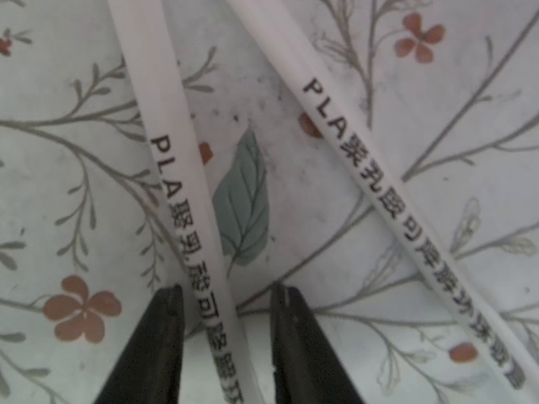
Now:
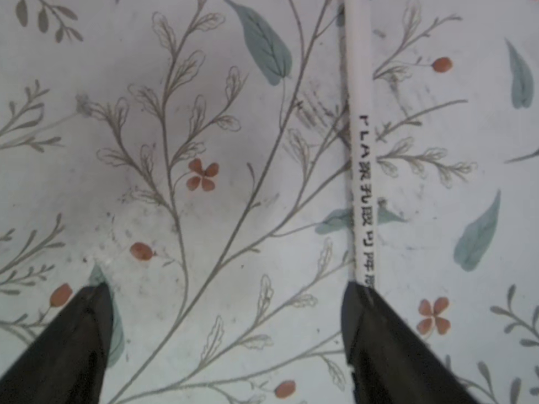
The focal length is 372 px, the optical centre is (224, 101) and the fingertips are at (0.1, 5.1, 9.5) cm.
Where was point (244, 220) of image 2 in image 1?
[463, 116]
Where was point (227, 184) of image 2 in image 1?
[450, 59]
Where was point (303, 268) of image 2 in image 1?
[528, 201]
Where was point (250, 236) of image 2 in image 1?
[467, 140]
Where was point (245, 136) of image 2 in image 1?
out of view
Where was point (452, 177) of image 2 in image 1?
out of view
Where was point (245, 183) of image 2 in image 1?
[476, 64]
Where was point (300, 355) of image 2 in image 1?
[495, 314]
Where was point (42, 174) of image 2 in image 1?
out of view
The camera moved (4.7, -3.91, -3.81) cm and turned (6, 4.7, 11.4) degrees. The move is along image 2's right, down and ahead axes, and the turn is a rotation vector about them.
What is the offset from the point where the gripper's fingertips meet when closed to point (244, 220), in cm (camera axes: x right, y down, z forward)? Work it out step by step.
In image 1: (463, 116)
Lens distortion: small
Without the rotation = (463, 116) rotated by (-6, -4.7, -11.4) degrees = (425, 111)
Disparity in x = 425 - 244 = 181 px
Pixels from centre = 425 - 224 = 201 px
Depth = (focal length · move right - pixels from centre · move ahead) / disparity = (372 · 4.7 - 201 · (-3.81)) / 181 = (1748.4 - (-765.81)) / 181 = 2514.21 / 181 = 13.9 cm
Right of the camera ≈ 0.8 cm
Down from the camera ≈ 4.2 cm
From the fingertips = (right, down, depth) - fingertips = (0.8, 4.2, 13.9) - (0.1, 5.1, 9.5) = (0.7, -0.9, 4.4) cm
Is that point where the fingertips would close? no
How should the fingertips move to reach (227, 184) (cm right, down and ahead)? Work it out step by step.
In image 1: (450, 59)
Lens distortion: small
Without the rotation = (450, 59) rotated by (-6, -4.7, -11.4) degrees = (400, 60)
Disparity in x = 400 - 227 = 173 px
Pixels from centre = 400 - 224 = 176 px
Depth = (focal length · move right - pixels from centre · move ahead) / disparity = (372 · 4.7 - 176 · (-3.81)) / 173 = (1748.4 - (-670.56)) / 173 = 2418.96 / 173 = 14.0 cm
Right of the camera ≈ 0.1 cm
Down from the camera ≈ 2.9 cm
From the fingertips = (right, down, depth) - fingertips = (0.1, 2.9, 14.0) - (0.1, 5.1, 9.5) = (0.0, -2.2, 4.5) cm
Is that point where the fingertips would close? no
